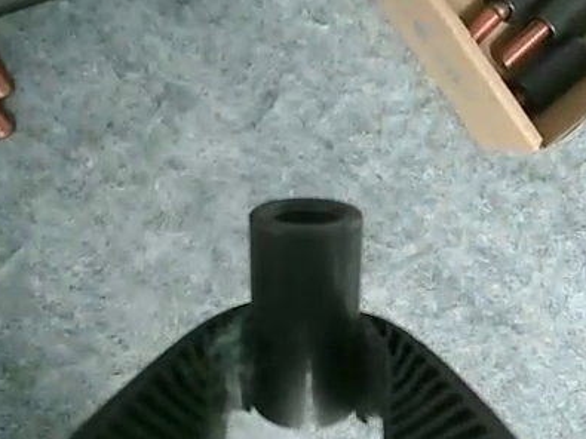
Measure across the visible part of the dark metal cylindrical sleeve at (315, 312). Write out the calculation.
True span: about 1.9 cm
Edge pixels: (248, 312), (358, 312)
Span in pixels = 358 - 248 = 110 px
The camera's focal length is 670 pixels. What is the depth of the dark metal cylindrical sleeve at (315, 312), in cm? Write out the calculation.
Distance = focal length * true span / span in pixels = 670 * 1.9 / 110 = 11.6 cm
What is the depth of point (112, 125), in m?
0.265
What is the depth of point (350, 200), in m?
0.286
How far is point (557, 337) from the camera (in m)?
0.311
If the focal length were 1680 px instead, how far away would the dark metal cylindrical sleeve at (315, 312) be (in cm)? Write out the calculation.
Distance = focal length * true span / span in pixels = 1680 * 1.9 / 110 = 29.0 cm
